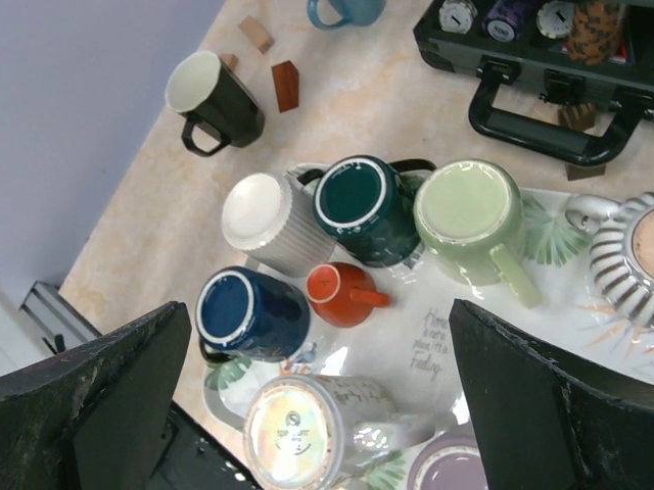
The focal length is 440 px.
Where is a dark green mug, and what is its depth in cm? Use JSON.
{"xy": [364, 194], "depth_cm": 39.0}
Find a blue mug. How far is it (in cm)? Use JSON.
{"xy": [252, 308], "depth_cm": 40.2}
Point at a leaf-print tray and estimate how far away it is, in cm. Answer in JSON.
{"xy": [394, 349], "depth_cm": 41.9}
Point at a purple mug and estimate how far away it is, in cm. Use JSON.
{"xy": [449, 467], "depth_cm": 29.2}
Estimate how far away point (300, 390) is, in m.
0.319
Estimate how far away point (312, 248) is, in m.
0.454
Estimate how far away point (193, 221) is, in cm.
60.6
